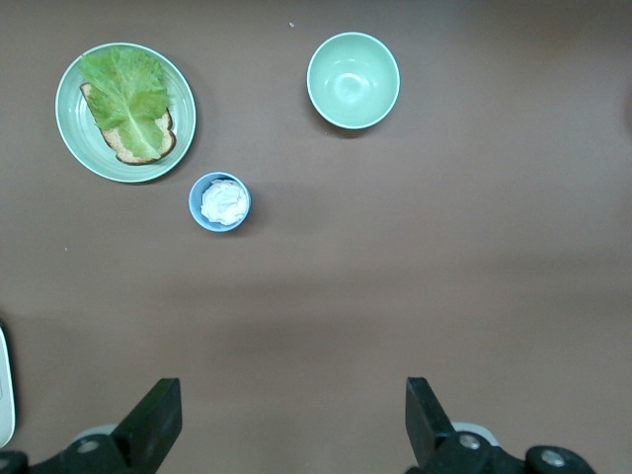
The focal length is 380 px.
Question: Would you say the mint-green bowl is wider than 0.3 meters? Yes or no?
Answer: No

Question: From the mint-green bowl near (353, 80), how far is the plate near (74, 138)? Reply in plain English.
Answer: Around 0.426 meters, point to point.

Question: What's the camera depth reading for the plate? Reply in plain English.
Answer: Estimated at 0.562 meters.

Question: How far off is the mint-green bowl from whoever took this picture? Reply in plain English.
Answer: Depth: 0.586 meters.

